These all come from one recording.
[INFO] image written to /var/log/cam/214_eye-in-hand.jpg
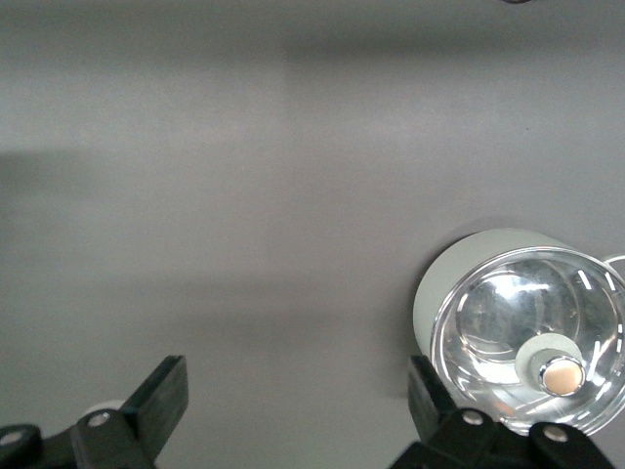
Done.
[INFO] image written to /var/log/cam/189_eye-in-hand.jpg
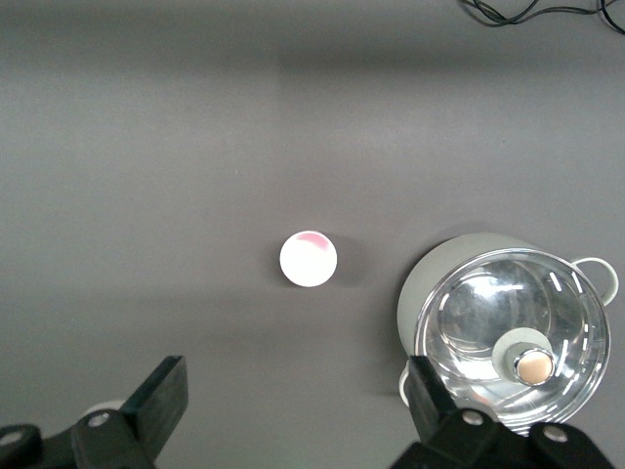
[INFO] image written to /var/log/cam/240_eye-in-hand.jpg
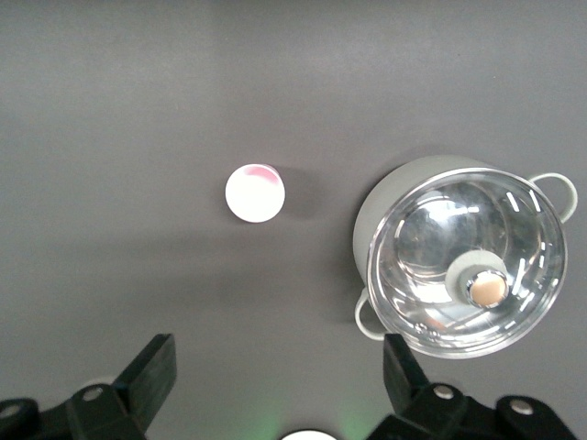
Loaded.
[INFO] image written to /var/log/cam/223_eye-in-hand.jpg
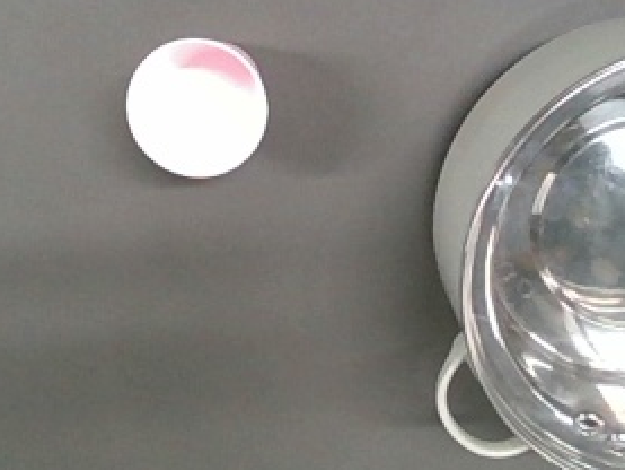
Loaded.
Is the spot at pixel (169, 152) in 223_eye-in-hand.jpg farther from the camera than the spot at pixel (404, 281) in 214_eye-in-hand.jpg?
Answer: No
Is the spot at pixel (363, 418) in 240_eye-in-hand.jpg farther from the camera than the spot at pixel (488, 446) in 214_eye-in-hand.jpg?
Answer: Yes
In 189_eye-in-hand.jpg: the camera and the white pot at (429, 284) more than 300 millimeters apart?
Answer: Yes
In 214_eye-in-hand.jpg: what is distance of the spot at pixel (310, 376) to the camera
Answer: 607 millimeters
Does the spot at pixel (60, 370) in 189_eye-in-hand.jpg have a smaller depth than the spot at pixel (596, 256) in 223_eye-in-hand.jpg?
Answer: No
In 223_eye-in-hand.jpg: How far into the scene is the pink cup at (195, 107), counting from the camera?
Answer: 479 millimeters
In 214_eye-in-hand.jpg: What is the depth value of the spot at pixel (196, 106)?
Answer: 551 millimeters
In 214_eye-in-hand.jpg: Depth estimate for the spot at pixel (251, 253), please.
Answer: 581 millimeters
